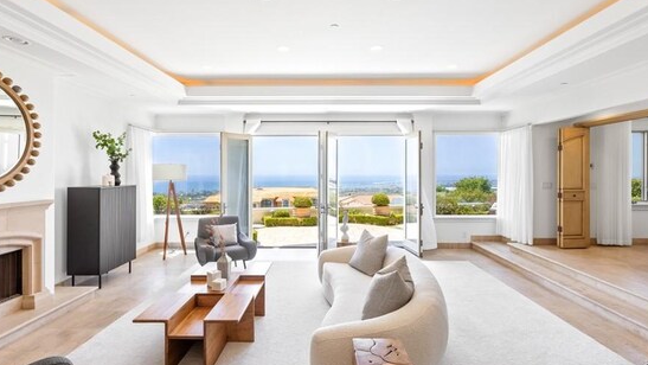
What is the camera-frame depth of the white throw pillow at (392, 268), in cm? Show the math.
Edges: (376, 272), (414, 284)
True size across the view ≈ 28.8 cm
Size in the image = √((414 − 376)² + (284 − 272)²) = 40 px
Focal length ≈ 380 px
Depth = focal length × true size ÷ size in the image = 380 × 28.8 ÷ 40 = 273.6 cm
